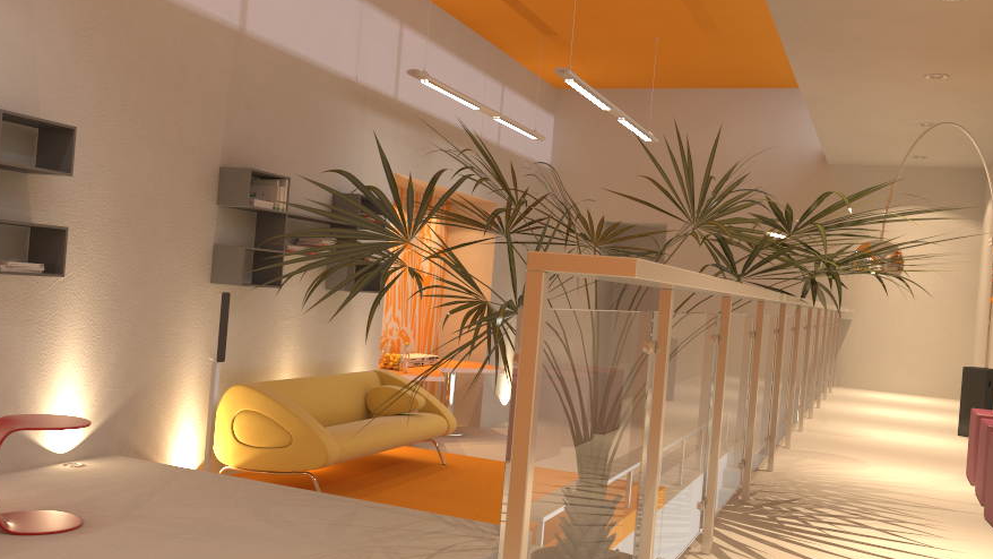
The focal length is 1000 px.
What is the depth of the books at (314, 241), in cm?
768.9
